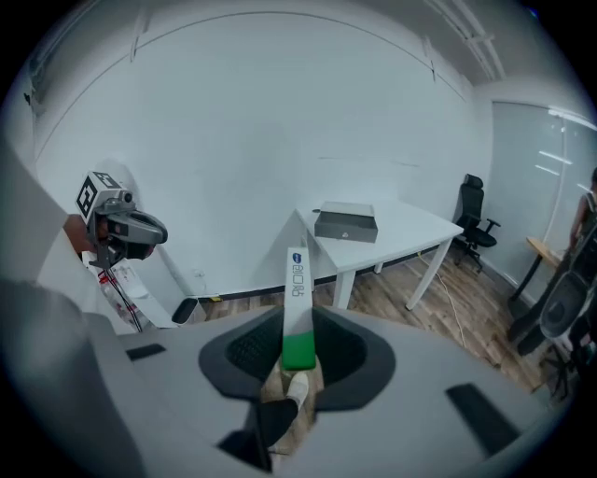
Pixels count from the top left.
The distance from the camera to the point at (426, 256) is 1427mm.
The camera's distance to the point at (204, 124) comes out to 546mm.
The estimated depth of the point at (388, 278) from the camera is 1219mm.
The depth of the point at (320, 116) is 652mm.
